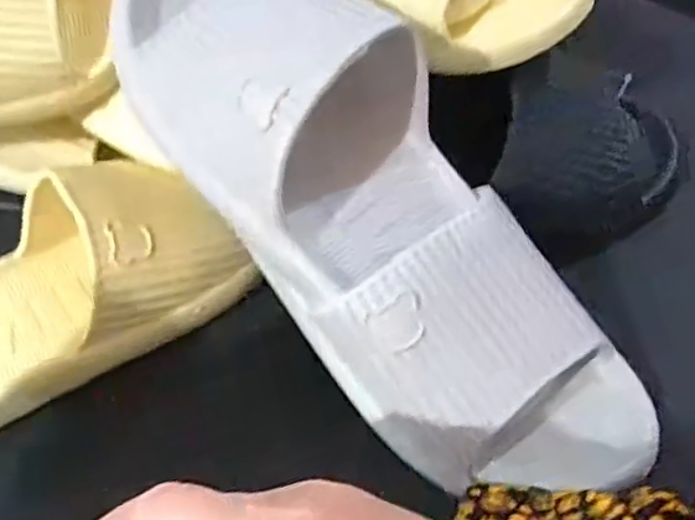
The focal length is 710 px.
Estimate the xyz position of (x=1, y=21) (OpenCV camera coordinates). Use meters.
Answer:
(-0.170, -0.117, 0.357)

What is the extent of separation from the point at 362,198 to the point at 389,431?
4.08 inches

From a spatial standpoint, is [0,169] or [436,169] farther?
[0,169]

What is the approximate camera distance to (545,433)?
1.024 feet

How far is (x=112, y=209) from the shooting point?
35.9cm

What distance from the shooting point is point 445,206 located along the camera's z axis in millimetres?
306

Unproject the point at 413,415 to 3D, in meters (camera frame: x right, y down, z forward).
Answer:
(0.027, 0.064, 0.291)

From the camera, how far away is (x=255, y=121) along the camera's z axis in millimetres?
282

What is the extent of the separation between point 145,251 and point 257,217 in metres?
0.085

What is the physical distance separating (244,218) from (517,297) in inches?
4.70

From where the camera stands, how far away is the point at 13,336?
0.368 m

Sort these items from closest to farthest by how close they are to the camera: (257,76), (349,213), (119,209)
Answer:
(257,76)
(349,213)
(119,209)

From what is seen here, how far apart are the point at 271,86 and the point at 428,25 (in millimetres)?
109

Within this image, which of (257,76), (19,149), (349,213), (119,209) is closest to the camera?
(257,76)

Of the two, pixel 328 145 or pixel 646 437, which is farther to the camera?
pixel 328 145

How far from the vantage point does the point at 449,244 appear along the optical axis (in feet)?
0.956

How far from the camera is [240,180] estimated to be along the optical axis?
295 millimetres

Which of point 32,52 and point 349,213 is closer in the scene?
point 349,213

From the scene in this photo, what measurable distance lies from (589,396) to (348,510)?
163 millimetres

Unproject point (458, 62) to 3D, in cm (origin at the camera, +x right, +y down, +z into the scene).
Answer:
(5.5, -9.8, 35.5)

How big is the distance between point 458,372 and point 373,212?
0.081 meters

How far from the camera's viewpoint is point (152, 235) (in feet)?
1.184

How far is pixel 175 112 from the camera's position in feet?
0.997
